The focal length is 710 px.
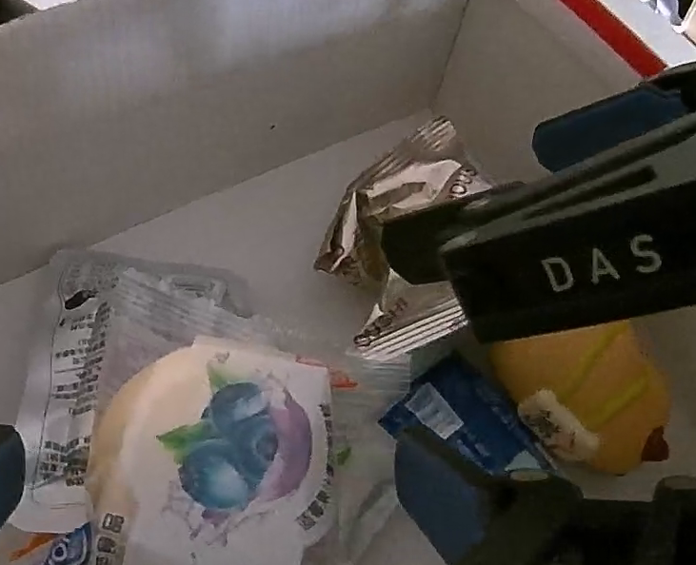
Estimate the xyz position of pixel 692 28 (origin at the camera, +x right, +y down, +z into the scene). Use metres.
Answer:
(1.080, -0.745, 1.897)

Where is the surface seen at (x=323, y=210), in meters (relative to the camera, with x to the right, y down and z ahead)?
(-0.010, -0.029, 0.292)

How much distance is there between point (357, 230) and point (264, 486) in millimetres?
121

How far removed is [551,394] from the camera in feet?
0.751

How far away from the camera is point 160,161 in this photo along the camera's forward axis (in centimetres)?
24.8

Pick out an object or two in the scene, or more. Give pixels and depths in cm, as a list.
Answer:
- box (124, 81): 20.9 cm

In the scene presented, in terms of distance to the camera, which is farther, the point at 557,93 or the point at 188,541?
the point at 557,93

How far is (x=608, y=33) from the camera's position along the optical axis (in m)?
0.234

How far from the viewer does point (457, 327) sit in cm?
23.3

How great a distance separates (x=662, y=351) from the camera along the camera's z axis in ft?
0.902

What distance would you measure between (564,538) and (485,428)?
152 millimetres

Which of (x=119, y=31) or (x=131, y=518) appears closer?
(x=131, y=518)

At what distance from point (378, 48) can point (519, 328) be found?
0.188m

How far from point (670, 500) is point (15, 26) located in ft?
0.605

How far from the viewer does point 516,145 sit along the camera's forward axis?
301mm

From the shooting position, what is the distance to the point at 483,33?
0.286 m

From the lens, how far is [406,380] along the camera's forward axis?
0.787ft

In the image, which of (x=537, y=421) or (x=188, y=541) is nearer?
(x=188, y=541)
